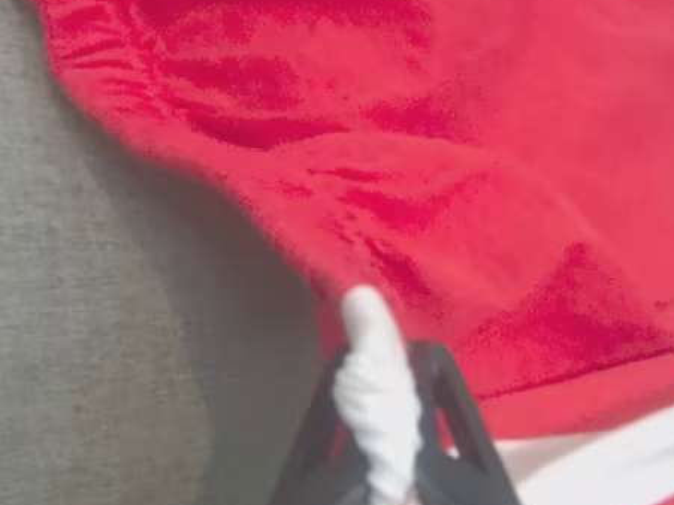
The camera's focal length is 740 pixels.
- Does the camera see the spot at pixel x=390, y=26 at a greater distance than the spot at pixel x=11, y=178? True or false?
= True
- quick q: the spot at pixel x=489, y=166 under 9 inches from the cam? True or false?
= True
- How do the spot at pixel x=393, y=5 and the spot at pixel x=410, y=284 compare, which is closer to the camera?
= spot at pixel x=410, y=284
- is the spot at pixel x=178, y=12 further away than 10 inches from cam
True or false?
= False
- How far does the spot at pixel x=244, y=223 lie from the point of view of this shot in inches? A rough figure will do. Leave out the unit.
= 6
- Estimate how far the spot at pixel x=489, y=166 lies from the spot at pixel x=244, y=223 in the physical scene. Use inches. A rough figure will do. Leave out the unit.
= 2
